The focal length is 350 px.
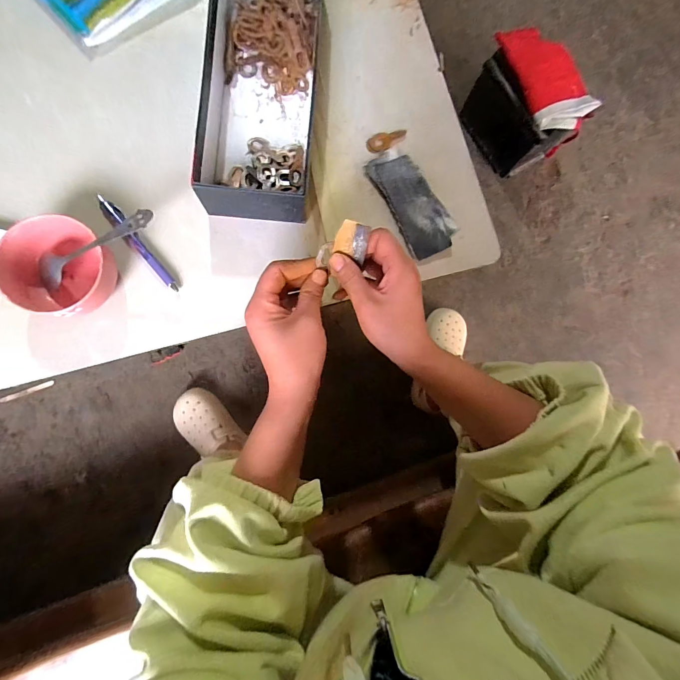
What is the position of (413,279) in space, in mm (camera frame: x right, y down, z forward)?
(64, -53, 307)

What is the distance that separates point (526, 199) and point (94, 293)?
101.9cm

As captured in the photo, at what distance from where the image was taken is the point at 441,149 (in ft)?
1.515

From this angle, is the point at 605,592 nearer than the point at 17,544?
Yes

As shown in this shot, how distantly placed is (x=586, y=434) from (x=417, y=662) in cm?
21.0

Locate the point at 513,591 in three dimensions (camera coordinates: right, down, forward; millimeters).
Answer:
(126, 183, 255)

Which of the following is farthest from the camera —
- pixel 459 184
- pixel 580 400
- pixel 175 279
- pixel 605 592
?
pixel 459 184

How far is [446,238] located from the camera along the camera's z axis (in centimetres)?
44.7

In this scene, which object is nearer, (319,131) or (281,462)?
(281,462)

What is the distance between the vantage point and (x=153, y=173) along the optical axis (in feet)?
1.398

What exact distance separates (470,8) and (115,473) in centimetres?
160.8

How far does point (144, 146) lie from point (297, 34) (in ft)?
0.772

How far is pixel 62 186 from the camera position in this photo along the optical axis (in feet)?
1.362

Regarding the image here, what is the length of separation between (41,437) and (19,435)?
4.5 centimetres

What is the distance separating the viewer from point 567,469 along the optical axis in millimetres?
285

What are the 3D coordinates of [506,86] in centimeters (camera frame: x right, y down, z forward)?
(37.4, -57.1, 78.9)

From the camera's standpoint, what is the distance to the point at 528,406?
0.326 metres

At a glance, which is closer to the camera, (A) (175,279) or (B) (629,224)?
(A) (175,279)

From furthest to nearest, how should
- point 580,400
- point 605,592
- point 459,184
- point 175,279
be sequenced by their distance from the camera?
point 459,184, point 175,279, point 580,400, point 605,592

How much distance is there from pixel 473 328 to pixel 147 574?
82.7cm

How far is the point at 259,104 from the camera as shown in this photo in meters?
0.446

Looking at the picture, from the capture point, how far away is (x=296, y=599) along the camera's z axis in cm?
28.0

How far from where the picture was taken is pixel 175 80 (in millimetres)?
453
